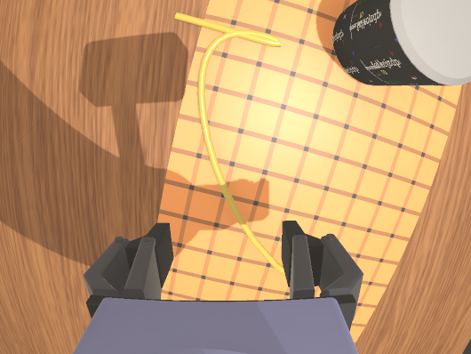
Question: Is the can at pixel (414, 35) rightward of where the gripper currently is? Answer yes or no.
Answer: Yes.

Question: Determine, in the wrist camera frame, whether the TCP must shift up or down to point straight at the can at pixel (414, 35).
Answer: Up.

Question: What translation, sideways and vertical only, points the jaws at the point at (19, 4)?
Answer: 201 millimetres to the left, 185 millimetres up.

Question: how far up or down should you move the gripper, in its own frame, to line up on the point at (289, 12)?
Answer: 147 millimetres up.

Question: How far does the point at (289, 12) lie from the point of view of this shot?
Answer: 221 millimetres.

